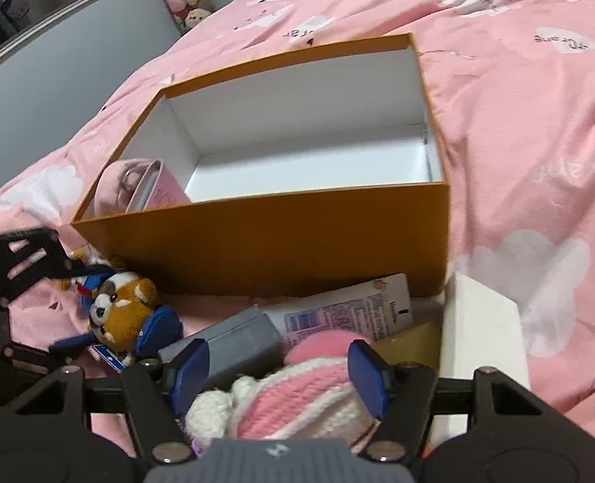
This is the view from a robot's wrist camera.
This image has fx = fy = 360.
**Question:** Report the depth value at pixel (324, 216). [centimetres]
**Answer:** 21.6 centimetres.

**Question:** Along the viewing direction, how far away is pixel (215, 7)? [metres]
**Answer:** 1.998 metres.

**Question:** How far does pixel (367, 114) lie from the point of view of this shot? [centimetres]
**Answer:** 39.0 centimetres.

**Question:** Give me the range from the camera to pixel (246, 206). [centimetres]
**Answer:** 22.1 centimetres.

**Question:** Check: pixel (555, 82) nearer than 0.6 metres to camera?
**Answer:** Yes.

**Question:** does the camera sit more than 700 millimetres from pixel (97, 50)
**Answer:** Yes.

